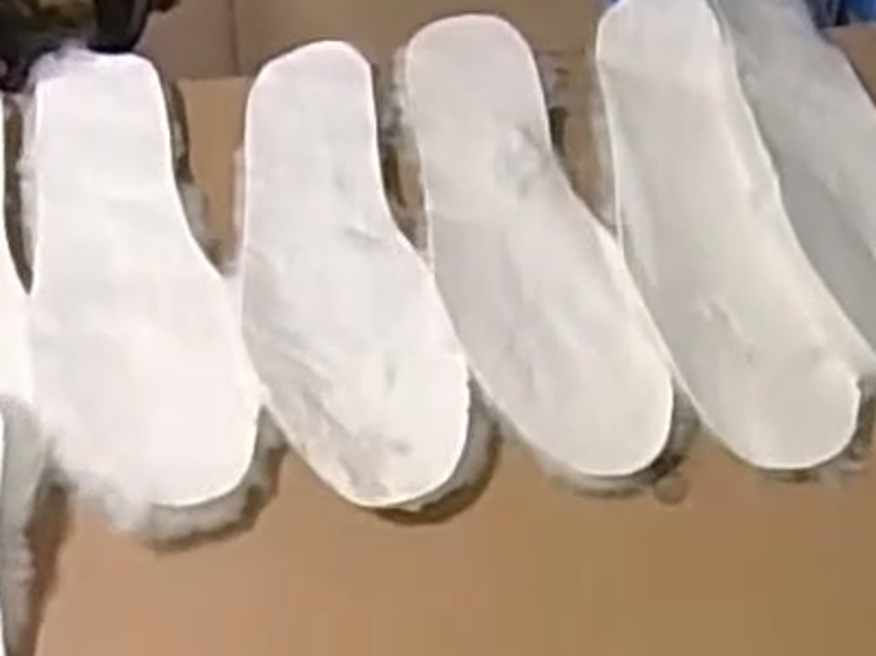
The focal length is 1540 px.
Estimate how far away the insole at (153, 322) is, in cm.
71.2
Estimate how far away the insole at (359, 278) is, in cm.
71.3
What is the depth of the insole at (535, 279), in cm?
71.7
